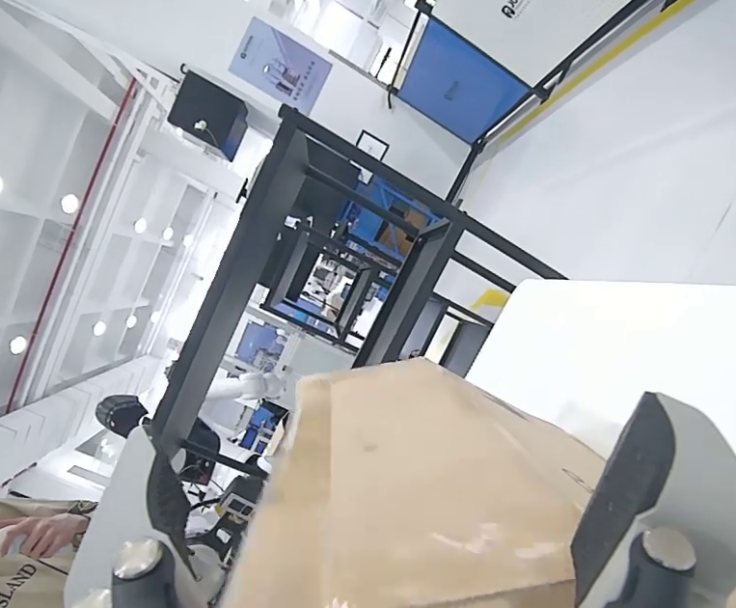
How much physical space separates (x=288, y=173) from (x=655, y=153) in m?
1.509

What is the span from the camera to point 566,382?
47.5 centimetres

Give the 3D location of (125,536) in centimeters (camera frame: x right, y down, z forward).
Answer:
(-4.4, 4.2, 8.2)

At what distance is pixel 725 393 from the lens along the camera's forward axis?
11.41 inches

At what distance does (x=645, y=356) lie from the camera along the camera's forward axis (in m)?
0.384

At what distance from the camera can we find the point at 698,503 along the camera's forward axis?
67 mm

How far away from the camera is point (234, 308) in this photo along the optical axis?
1.057 metres

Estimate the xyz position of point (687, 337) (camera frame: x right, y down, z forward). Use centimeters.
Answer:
(25.0, 2.6, 34.9)

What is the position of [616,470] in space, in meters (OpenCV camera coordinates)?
(0.046, 0.031, 0.081)

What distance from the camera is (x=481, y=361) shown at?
28.19 inches

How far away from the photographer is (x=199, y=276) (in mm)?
5648

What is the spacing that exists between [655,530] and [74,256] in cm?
534.4

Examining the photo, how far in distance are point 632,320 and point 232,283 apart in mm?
749

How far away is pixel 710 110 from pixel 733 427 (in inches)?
70.17

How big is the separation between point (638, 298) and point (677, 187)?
4.570 ft

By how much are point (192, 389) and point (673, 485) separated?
1.005 metres

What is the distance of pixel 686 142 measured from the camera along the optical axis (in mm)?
1613

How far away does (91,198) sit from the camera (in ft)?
15.241
